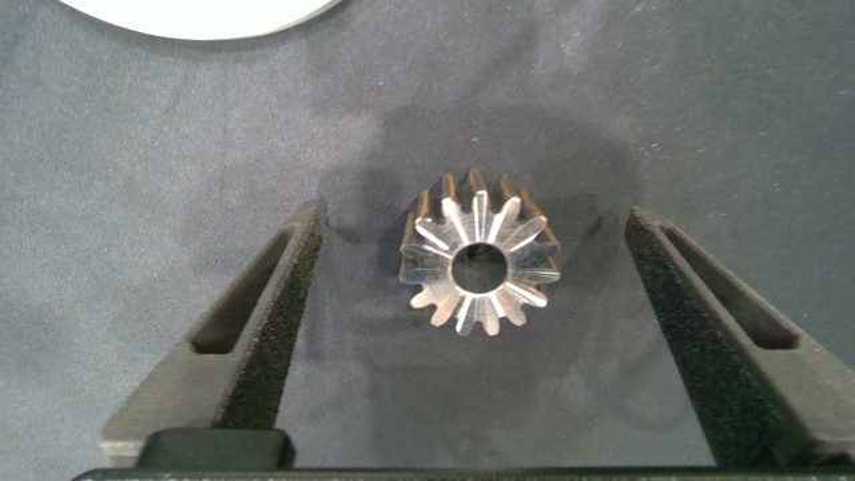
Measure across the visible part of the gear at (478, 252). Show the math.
Actual size: about 3.9 cm
Endpoints: (401, 252), (555, 252)
Apparent size = 555 - 401 = 154 px
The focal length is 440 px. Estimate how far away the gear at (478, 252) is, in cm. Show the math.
Distance = focal length * actual size / apparent size = 440 * 3.9 / 154 = 11.1 cm
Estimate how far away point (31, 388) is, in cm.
16.4
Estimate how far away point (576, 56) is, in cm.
11.4
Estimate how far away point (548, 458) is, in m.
0.173
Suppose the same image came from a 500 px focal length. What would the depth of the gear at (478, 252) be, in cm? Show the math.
Distance = focal length * actual size / apparent size = 500 * 3.9 / 154 = 12.7 cm
